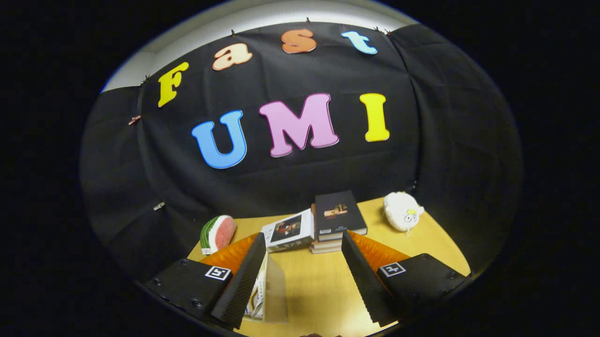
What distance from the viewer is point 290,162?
0.812m

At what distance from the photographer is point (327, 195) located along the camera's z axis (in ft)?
2.338

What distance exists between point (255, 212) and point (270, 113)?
2.157ft

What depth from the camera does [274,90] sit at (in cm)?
66.8

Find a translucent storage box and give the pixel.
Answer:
(274, 292)

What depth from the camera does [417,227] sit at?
0.468 m

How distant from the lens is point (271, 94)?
0.678m

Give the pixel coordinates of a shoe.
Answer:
[255,299]

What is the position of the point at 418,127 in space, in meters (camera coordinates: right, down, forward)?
(0.754, -0.359, 0.759)

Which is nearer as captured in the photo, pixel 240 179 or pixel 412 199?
pixel 412 199

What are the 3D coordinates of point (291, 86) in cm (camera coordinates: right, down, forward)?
(-6.2, -51.6, 66.7)

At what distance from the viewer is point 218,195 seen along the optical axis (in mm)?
826

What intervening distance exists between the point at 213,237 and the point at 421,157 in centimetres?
132.5

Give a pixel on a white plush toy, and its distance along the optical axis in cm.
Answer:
[403, 211], 48.3 cm

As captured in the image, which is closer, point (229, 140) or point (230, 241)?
point (230, 241)

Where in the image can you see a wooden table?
(323, 290)

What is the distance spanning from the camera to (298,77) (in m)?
0.648

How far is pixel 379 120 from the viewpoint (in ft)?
2.449

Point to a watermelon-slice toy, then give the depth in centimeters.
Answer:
(217, 234), 56.1 centimeters

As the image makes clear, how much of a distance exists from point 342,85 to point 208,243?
3.589ft

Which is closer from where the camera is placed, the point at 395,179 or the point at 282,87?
the point at 282,87

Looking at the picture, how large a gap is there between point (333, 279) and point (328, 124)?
2.557 ft

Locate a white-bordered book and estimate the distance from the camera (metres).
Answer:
(288,231), 0.548 metres
